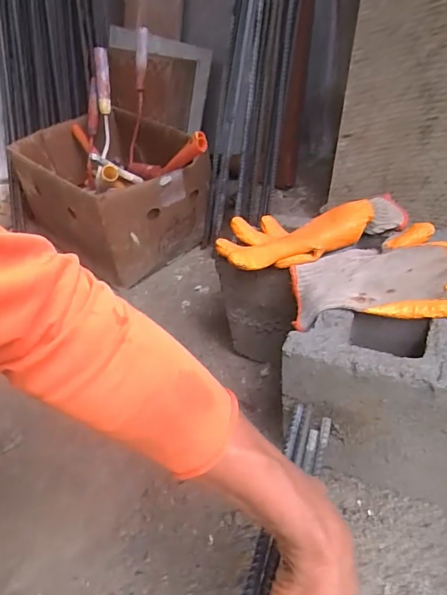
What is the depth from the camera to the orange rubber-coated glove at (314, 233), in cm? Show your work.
Opposite edges: (214, 247), (407, 220)
True size across the line of sight ~ 24.3 cm
Size in the image = sqrt((407 - 214)**2 + (247 - 220)**2) = 195 px
Focal length ~ 440 px
Distance = focal length * true size / size in the image = 440 * 24.3 / 195 = 54.8 cm
